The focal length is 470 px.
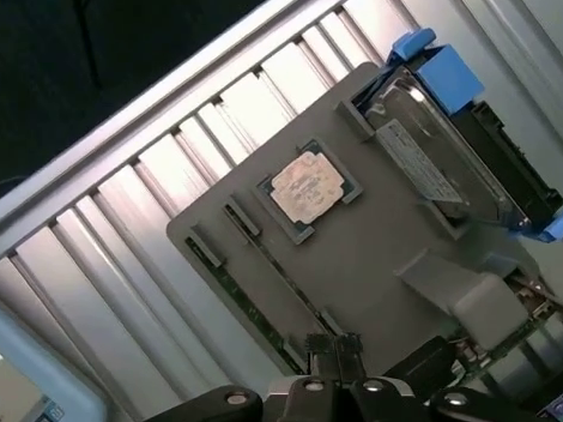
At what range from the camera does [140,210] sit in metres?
0.375

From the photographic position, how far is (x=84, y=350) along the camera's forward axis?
38.0 centimetres

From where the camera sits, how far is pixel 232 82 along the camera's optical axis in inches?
14.57

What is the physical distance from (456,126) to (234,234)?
199 millimetres

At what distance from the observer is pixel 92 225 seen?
1.239 feet

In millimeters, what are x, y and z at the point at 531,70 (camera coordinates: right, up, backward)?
(199, 112, -361)

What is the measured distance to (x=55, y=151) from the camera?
1.215 m

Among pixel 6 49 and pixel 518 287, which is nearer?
pixel 518 287

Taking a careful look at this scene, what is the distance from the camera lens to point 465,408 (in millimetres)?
95

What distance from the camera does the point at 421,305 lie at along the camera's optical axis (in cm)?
36.2

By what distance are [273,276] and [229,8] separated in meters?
0.998

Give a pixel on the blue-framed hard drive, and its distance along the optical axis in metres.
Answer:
[461,151], 0.217 metres

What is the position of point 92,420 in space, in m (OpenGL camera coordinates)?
(-0.134, -0.149, -0.346)

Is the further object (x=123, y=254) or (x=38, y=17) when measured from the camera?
(x=38, y=17)

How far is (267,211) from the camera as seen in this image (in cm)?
36.1

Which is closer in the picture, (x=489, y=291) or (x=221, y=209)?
(x=489, y=291)

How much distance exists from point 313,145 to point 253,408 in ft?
0.871

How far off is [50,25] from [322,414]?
1.370 meters
